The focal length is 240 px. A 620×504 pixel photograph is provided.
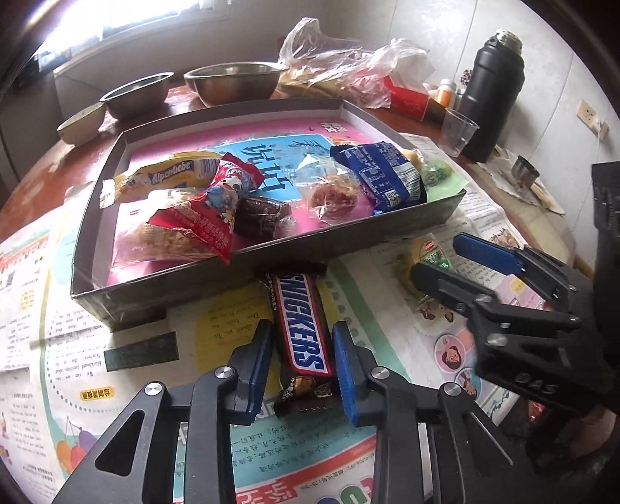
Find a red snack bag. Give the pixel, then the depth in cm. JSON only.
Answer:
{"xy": [202, 221], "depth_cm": 9.5}

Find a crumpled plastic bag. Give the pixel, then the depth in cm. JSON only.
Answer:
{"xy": [341, 65], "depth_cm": 28.7}

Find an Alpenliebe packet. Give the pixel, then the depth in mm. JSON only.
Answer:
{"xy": [170, 176], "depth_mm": 149}

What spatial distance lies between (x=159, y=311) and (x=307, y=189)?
0.398 ft

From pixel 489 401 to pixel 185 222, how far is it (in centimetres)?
21.5

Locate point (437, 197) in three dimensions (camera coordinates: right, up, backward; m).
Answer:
(0.120, 0.062, -0.187)

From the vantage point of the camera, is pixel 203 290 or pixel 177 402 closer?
pixel 177 402

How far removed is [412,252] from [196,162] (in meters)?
0.168

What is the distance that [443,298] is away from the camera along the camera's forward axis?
11.1 cm

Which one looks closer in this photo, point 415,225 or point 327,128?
point 415,225

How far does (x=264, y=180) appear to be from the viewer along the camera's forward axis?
191 mm

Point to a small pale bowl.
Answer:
(79,124)

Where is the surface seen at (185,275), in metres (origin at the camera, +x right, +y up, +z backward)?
(-0.057, -0.005, -0.104)

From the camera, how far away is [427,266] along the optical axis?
4.78 inches

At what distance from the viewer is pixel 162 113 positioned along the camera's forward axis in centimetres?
31.9

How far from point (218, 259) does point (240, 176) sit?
57 millimetres

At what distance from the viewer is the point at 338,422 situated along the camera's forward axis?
0.344ft

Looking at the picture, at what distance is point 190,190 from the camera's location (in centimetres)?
13.6

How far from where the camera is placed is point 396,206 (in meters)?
0.158

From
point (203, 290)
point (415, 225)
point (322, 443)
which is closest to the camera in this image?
point (322, 443)

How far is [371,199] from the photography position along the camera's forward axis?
157mm

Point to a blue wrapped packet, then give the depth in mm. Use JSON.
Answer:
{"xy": [383, 174], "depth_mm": 159}
